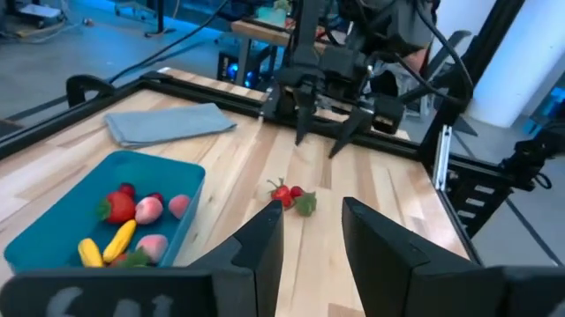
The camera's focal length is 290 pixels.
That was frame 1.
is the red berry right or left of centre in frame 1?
left

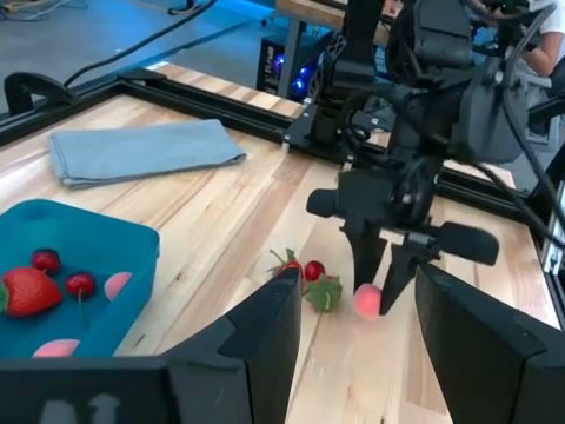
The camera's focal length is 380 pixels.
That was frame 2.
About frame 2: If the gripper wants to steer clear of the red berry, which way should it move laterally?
right

